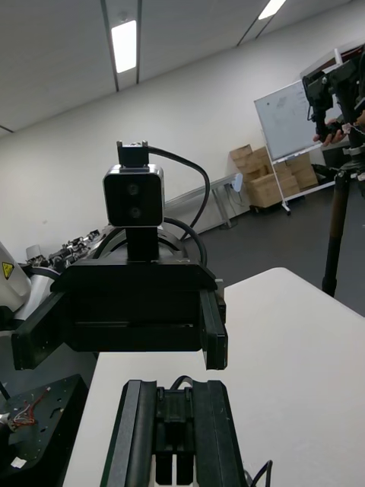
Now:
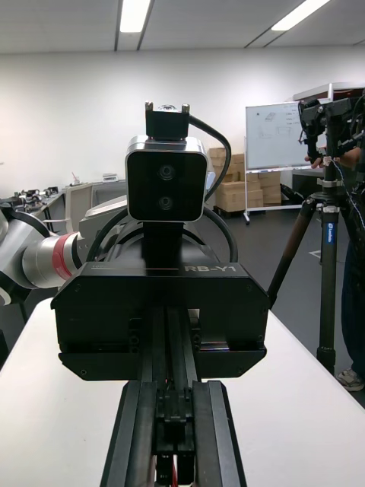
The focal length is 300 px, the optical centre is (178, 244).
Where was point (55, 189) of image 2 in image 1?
[96, 231]
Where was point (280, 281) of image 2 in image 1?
[334, 263]
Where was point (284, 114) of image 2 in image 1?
[295, 95]
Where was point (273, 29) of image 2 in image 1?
[260, 18]
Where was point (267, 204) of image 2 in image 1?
[303, 188]
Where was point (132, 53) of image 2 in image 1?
[133, 88]
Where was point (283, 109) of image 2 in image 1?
[292, 90]
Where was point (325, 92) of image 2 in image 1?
[332, 59]
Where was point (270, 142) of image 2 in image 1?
[288, 127]
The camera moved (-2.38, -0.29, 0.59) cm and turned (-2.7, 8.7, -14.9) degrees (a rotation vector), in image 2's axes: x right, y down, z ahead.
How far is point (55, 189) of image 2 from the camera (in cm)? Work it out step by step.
Same point in image 1: (96, 231)
Lens distortion: small
Without the rotation = (96, 231) rotated by (2.7, -8.7, 14.9) degrees = (53, 188)
Parallax in x = 53 - 55 = -2 px, too small to triangulate
Depth by eye: about 467.7 cm
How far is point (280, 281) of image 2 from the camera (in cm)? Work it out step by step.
Same point in image 1: (334, 263)
Lens distortion: small
Without the rotation = (334, 263) rotated by (2.7, -8.7, 14.9) degrees = (272, 279)
Parallax in x = 272 - 280 = -8 px, too small to triangulate
Depth by eye: about 117.6 cm
